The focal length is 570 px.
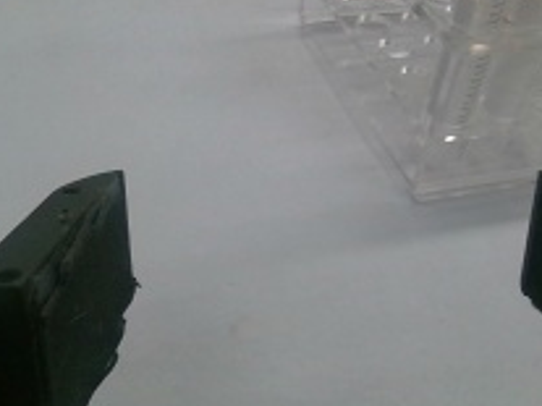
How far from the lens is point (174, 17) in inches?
13.24

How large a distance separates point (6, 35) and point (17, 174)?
0.390 ft

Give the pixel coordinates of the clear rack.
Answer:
[485,82]

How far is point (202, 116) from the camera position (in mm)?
269

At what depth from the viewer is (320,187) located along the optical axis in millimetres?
239

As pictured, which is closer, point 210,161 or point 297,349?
point 297,349

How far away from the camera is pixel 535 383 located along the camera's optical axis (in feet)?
0.592

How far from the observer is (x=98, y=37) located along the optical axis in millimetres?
315

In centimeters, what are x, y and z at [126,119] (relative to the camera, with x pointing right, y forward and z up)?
(-6.7, 26.4, 3.9)

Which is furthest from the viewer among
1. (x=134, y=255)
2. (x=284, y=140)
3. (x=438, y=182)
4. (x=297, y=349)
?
(x=284, y=140)

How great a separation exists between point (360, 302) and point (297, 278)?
0.024 m

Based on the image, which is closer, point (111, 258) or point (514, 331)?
point (111, 258)

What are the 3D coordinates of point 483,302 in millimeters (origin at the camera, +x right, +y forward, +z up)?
(75, 202, -35)

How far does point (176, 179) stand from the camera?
0.777 feet

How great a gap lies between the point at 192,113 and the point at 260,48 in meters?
0.071

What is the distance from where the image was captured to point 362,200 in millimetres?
234

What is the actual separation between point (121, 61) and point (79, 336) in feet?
0.810

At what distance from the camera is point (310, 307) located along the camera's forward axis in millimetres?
195
